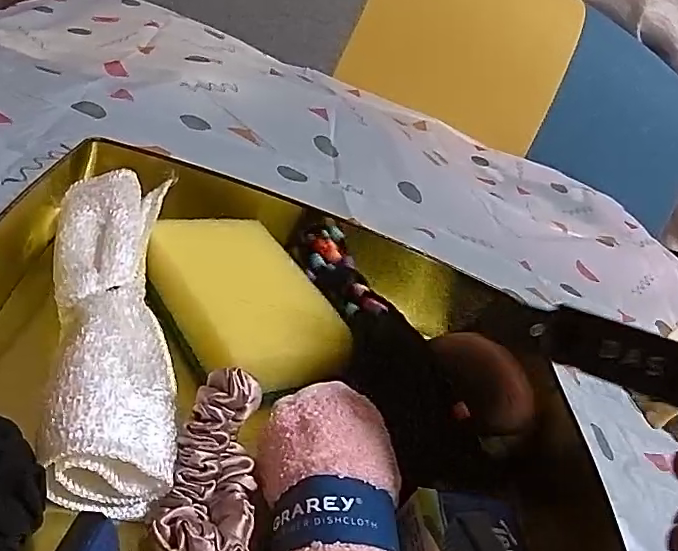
Q1. Nearer to camera: the spot at pixel (311,82), or the spot at pixel (244,353)?
A1. the spot at pixel (244,353)

Q2. From the camera, how far is the spot at pixel (546,169)? Use centimetres. A rough figure will do.
A2. 104 centimetres

Q3. Tell me by how much the spot at pixel (622,190) is farther from the camera than the spot at pixel (146,461). Use centimetres. A rough figure will do.
A3. 98 centimetres

Q4. Which lies at the greater depth: the spot at pixel (249,18) or the spot at pixel (487,258)?
A4. the spot at pixel (249,18)

Q5. Using depth, how far is the spot at pixel (311,82) from the spot at pixel (249,18)? Use centimetres. A rough figure will do.
A5. 31 centimetres

Q6. I want to know how far the spot at pixel (622,190) is from the spot at pixel (546,169). Use centimetres. A rough figure will do.
A6. 25 centimetres

Q7. The spot at pixel (244,353) and the spot at pixel (146,461): distance? Use centimetres. A rough figure will do.
A7. 8 centimetres

